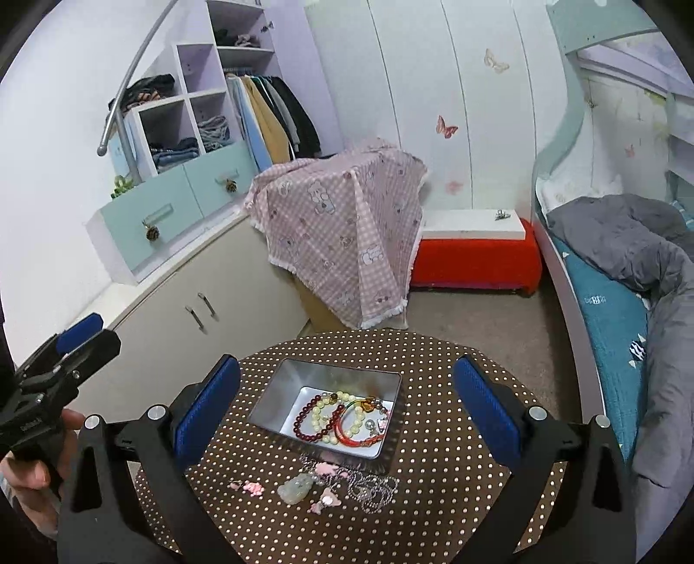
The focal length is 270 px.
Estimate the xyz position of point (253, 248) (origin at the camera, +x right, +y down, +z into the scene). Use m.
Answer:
(-0.380, -0.146, 1.066)

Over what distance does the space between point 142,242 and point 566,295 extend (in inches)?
60.44

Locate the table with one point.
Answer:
[434,512]

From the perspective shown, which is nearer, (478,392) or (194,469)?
(478,392)

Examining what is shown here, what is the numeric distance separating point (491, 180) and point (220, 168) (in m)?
1.392

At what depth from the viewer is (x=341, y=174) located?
86.2 cm

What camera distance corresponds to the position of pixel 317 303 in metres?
1.300

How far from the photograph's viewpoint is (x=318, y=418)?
0.294 meters

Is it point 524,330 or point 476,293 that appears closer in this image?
point 524,330

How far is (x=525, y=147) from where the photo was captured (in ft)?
3.557

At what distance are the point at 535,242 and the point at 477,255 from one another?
328 millimetres

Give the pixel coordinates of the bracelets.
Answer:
(343,419)

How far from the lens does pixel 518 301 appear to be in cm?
124.6

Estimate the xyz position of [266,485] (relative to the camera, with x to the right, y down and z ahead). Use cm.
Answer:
(-8.9, 22.9, 23.2)

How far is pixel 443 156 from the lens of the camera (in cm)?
132.3

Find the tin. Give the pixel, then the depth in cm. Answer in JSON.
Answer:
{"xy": [282, 386], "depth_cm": 29.8}

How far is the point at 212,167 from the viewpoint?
92.9cm

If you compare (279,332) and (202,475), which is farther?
(279,332)

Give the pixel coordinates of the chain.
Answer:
(373, 488)

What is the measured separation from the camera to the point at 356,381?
0.940ft

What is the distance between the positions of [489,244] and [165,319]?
1.386 meters
